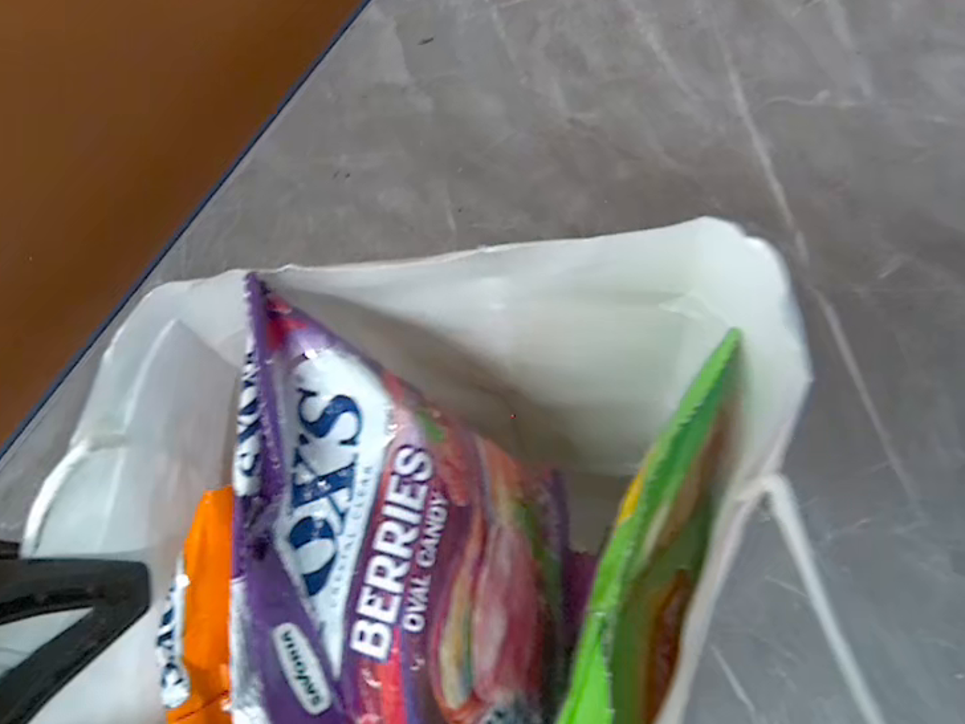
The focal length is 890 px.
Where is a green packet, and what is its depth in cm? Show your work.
Pixel: (621, 638)
Endpoints: (574, 659), (668, 687)
Apparent size = sqrt((668 - 574)**2 + (687 - 659)**2) = 98 px
Real size ~ 2.7 cm
Distance = focal length * real size / apparent size = 890 * 2.7 / 98 = 24.5 cm
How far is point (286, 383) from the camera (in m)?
0.251
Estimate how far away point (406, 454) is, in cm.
25.0
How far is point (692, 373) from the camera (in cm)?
26.3
